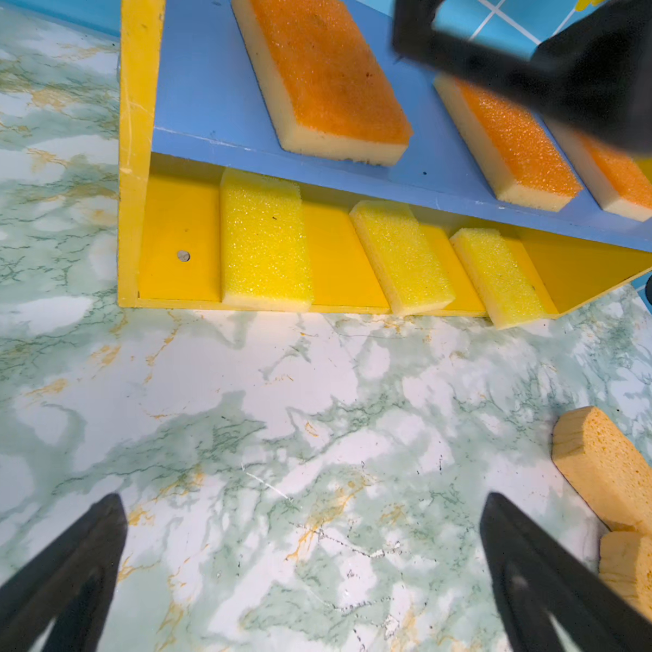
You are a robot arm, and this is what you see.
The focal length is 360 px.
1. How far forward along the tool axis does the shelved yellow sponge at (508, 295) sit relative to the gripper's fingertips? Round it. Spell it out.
Thirty centimetres.
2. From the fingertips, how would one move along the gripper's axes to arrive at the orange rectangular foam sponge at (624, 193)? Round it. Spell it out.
Right twenty-seven centimetres, up three centimetres, forward twenty-five centimetres.
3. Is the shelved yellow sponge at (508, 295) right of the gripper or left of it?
Right.
